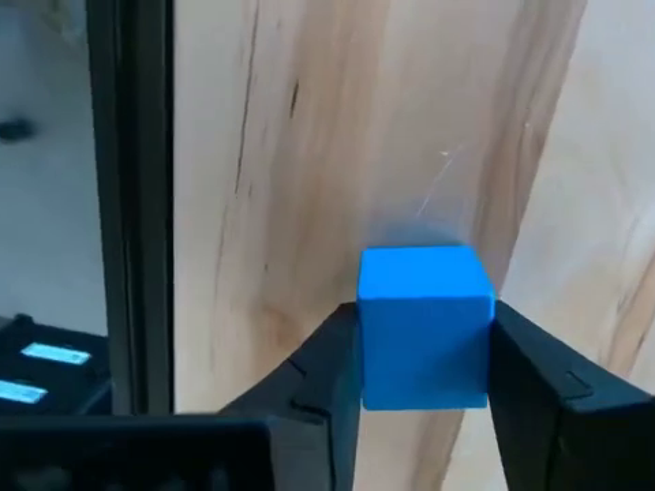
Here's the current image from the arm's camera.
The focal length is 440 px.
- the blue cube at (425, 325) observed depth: 9 cm.
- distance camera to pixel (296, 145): 12 cm.
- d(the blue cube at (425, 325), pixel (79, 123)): 109 cm.
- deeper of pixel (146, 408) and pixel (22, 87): Pixel (22, 87).
